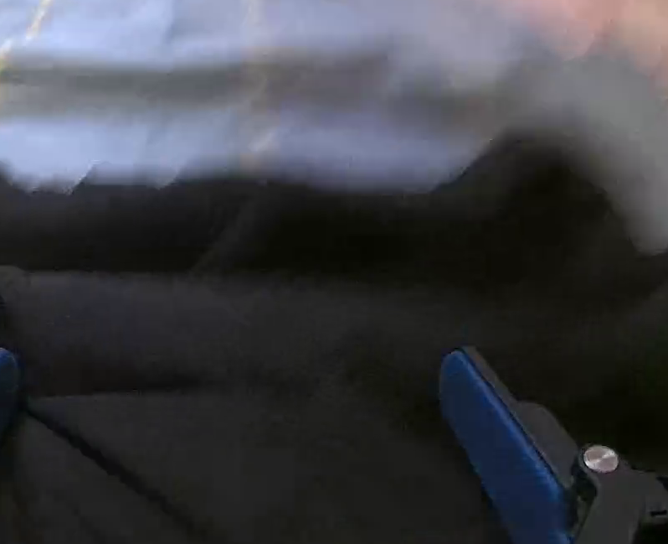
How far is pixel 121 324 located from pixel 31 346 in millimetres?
24

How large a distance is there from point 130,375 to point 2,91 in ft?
0.775

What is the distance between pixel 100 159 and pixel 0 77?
99 mm

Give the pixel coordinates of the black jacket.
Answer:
(227, 509)

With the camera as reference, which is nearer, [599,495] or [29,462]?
[599,495]

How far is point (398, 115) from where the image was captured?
1.018ft

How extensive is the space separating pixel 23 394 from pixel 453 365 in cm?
9.9

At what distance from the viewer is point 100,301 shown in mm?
122

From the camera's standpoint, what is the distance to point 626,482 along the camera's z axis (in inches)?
2.68

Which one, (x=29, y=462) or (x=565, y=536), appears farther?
(x=29, y=462)

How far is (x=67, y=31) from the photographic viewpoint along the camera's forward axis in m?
0.287

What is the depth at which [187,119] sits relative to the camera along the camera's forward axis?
269 millimetres

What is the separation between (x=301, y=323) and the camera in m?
0.129

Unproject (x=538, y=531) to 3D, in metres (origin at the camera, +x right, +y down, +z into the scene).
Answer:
(0.036, 0.043, 0.074)

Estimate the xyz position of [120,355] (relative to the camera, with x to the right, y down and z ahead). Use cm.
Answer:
(-5.0, 2.1, 11.5)

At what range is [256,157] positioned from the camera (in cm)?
27.1

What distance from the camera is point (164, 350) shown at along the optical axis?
0.118 m
